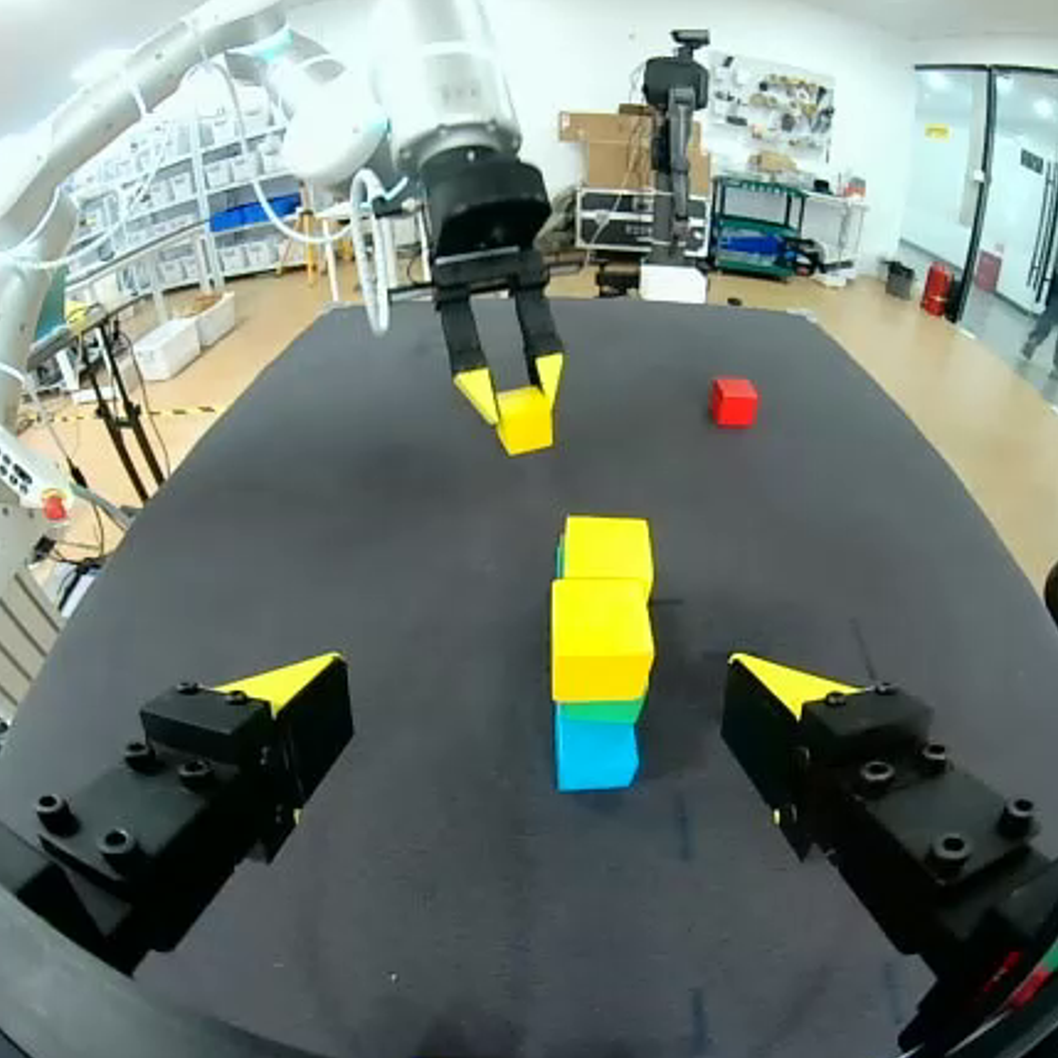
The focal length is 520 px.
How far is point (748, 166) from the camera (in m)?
3.556
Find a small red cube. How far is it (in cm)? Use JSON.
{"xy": [733, 400], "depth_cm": 40.3}
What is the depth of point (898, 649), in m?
0.233
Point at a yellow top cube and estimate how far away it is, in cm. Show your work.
Location: (602, 548)
Endpoints: (562, 554), (651, 558)
Apparent size = sqrt((651 - 562)**2 + (558 - 554)**2) = 89 px
True size ~ 3.1 cm
Depth = focal length * true size / apparent size = 520 * 3.1 / 89 = 18.1 cm
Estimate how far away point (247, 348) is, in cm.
256.6
